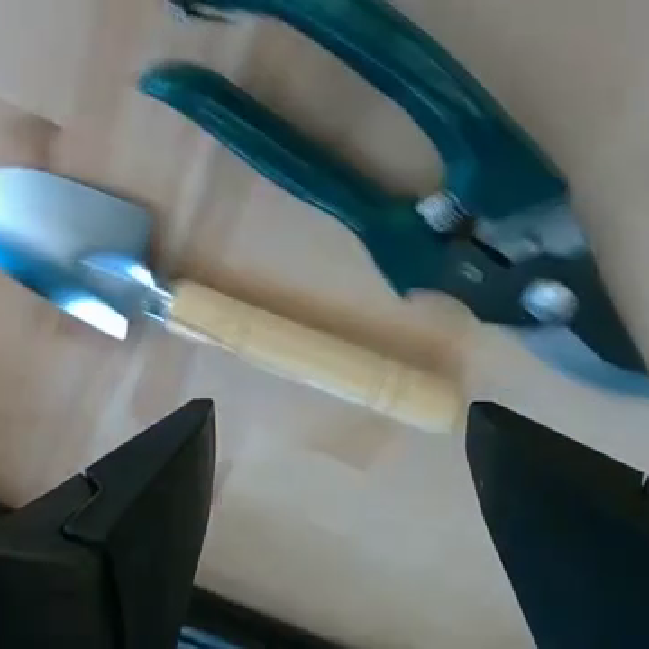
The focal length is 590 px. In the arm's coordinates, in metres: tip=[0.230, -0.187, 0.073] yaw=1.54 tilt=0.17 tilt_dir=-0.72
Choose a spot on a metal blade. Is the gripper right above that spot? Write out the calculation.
Metal blade: at (40, 222)
Going straight down, the gripper lands at: (343, 278)
Error right in the picture ≈ -0.095 m
Error up in the picture ≈ 0.014 m
Picture right, in the arm's axes = (cos(yaw), sin(yaw)) = (cos(1.54), sin(1.54)) = (0.031, 1.000)
Picture up, in the arm's axes = (-sin(yaw), cos(yaw)) = (-1.000, 0.031)
Move = error right × picture right + error up × picture up = -0.095 × (0.031, 1.000) + 0.014 × (-1.000, 0.031) = (-0.017, -0.095) m
New position = tip + move = (0.230, -0.187) + (-0.017, -0.095) = (0.213, -0.282) m
Length of the move = √((-0.017)² + (-0.095)²) = 0.097 m
Lined up (within 0.02 m)? 0.097 ≥ 0.02, so no
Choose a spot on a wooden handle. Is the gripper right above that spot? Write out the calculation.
Wooden handle: at (285, 348)
Going straight down, the gripper lands at: (343, 278)
Error right in the picture ≈ -0.017 m
Error up in the picture ≈ -0.020 m
Picture right, in the arm's axes = (cos(yaw), sin(yaw)) = (cos(1.54), sin(1.54)) = (0.031, 1.000)
Picture up, in the arm's axes = (-sin(yaw), cos(yaw)) = (-1.000, 0.031)
Move = error right × picture right + error up × picture up = -0.017 × (0.031, 1.000) + (-0.020) × (-1.000, 0.031) = (0.019, -0.018) m
New position = tip + move = (0.230, -0.187) + (0.019, -0.018) = (0.249, -0.205) m
Length of the move = √(0.019² + (-0.018)²) = 0.026 m
Lined up (within 0.02 m)? 0.026 ≥ 0.02, so no
